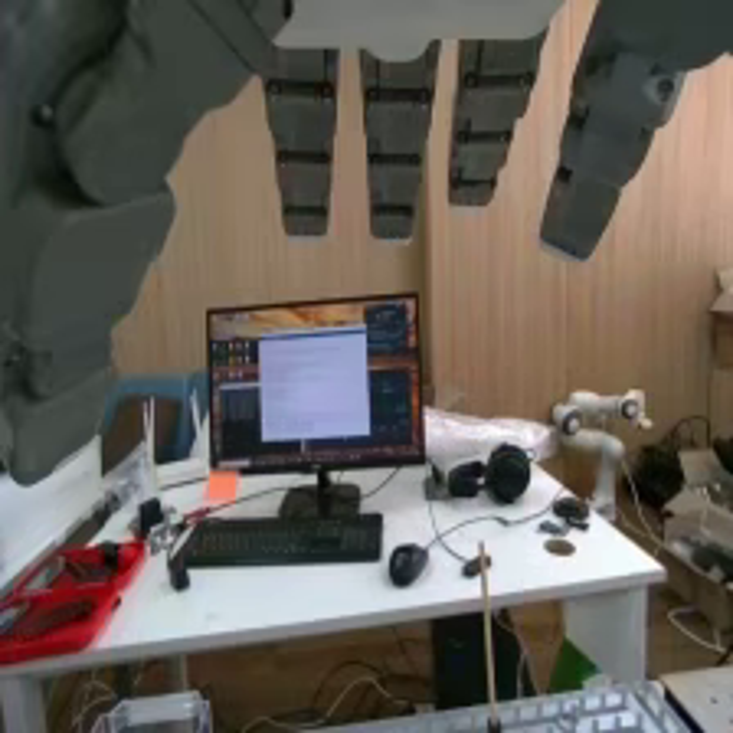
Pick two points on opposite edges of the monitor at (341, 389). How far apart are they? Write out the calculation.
Real size: about 52.4 cm
Endpoints: (211, 395), (421, 386)
Size in pixels = sqrt((421 - 211)^2 + (395 - 386)^2) = 210 px
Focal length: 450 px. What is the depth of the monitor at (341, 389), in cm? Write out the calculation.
Distance = focal length * real size / size in pixels = 450 * 52.4 / 210 = 112.3 cm
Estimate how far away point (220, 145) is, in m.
2.627
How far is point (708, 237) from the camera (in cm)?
285.9
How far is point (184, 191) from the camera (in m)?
2.617
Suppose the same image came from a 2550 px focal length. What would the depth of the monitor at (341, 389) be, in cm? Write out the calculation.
Distance = focal length * real size / size in pixels = 2550 * 52.4 / 210 = 636.3 cm
